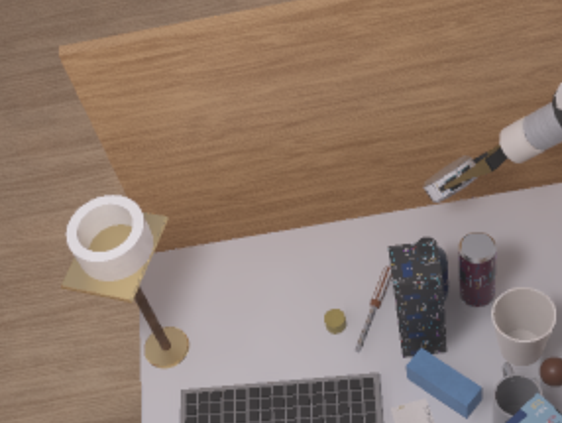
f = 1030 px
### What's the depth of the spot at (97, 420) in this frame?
7.5 feet

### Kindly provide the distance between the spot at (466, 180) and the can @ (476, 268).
0.4 feet

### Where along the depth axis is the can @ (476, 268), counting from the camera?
4.8 feet

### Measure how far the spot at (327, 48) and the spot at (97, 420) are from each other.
3.7 feet

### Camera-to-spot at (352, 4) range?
4.8 feet

